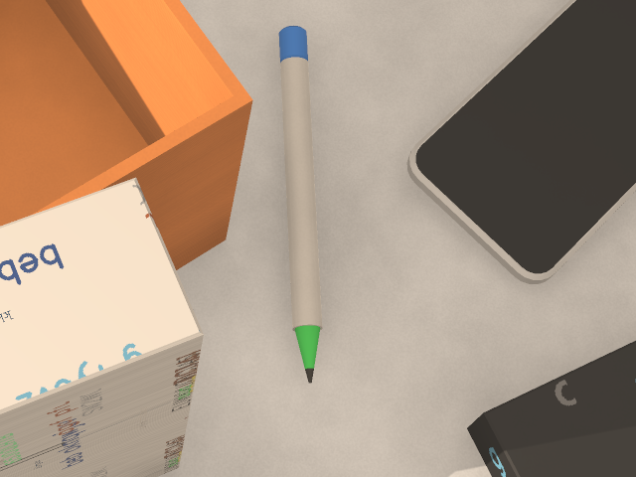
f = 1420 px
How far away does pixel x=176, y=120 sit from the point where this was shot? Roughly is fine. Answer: about 473 mm
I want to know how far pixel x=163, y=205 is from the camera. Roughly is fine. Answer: about 439 mm
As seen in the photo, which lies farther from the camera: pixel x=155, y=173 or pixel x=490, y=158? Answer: pixel x=490, y=158
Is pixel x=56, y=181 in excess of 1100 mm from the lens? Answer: no
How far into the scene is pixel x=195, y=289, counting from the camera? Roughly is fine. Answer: about 511 mm
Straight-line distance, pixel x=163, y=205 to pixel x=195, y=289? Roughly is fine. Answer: about 78 mm
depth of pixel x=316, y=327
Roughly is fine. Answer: about 503 mm
